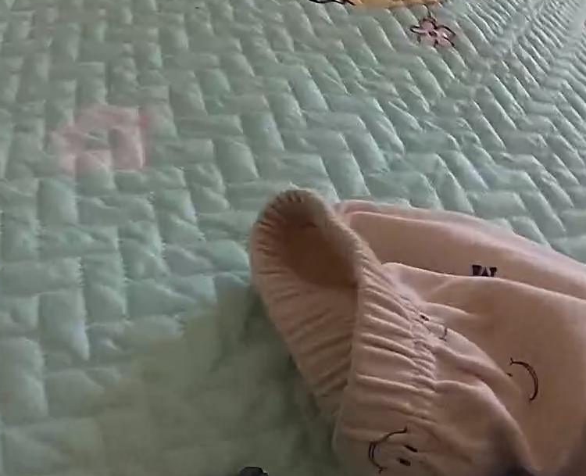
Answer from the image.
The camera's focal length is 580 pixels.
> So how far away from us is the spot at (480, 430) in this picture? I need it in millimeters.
Depth: 129 millimeters.
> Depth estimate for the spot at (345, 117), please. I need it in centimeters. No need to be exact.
29 centimeters, roughly.
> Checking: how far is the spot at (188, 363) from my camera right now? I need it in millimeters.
About 179 millimeters from the camera.
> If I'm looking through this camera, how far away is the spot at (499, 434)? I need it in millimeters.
I'd estimate 128 millimeters.
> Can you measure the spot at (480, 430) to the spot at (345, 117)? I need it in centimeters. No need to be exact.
About 19 centimeters.
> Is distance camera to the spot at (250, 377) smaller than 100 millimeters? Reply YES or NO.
NO.
